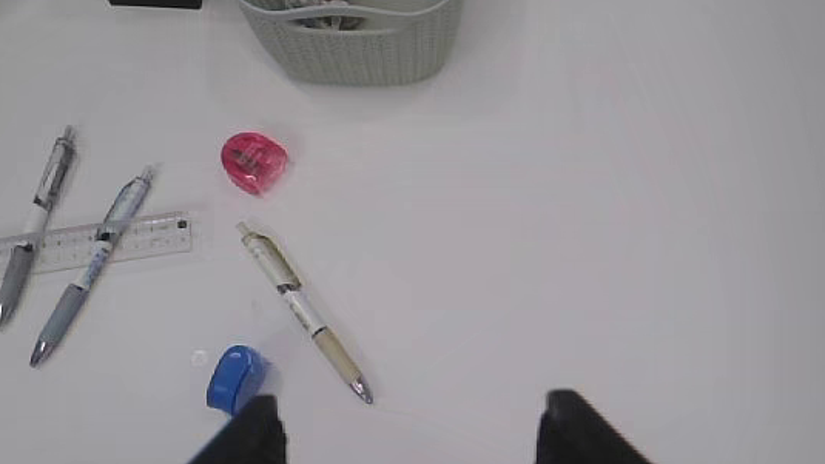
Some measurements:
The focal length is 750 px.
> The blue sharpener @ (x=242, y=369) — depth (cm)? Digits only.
43.4
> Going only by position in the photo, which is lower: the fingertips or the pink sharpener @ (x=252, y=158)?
the fingertips
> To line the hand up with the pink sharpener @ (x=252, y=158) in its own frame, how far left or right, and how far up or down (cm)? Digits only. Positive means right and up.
[-9.7, -7.7]
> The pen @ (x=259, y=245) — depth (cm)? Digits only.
49.1
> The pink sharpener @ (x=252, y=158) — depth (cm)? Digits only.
50.9
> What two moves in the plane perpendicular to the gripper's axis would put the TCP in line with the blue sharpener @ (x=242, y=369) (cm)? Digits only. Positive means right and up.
[-9.0, -16.5]
